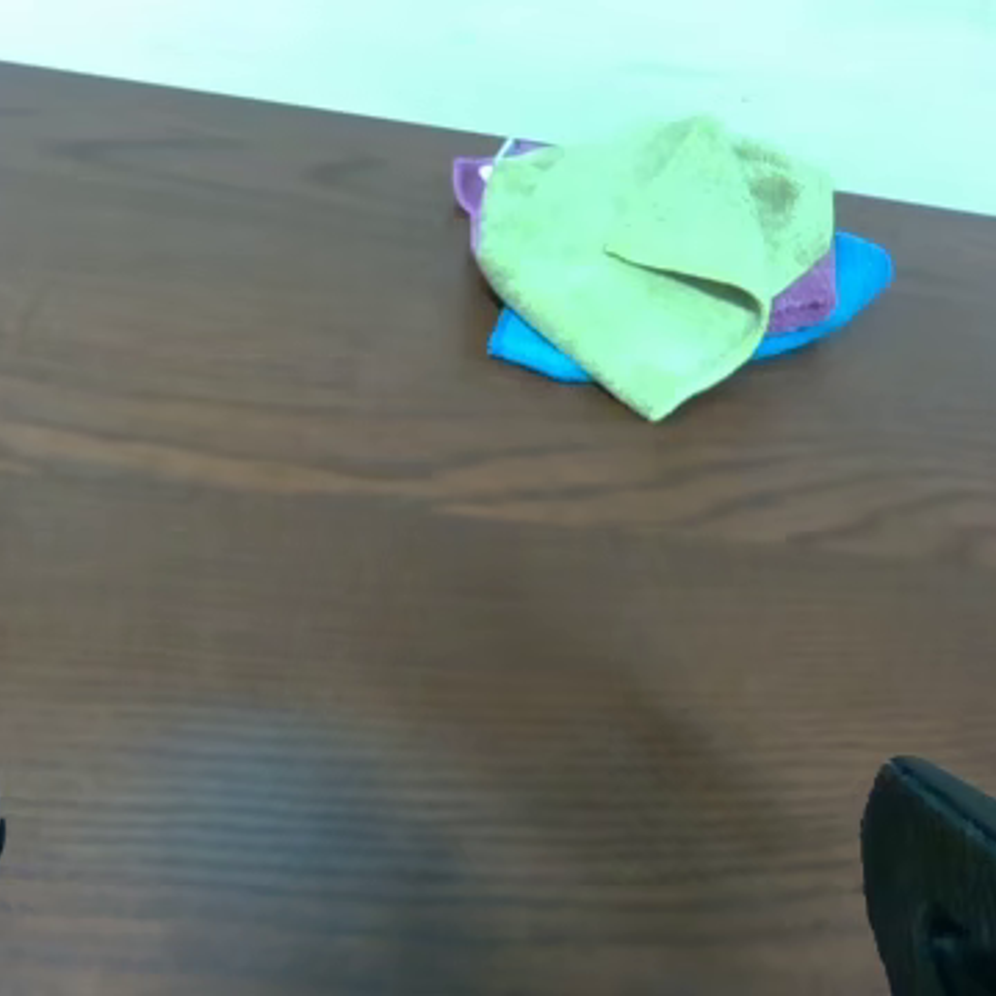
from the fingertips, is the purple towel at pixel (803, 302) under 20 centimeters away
No

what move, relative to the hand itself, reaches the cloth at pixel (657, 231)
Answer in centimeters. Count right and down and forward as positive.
[10.3, -1.1, 34.7]

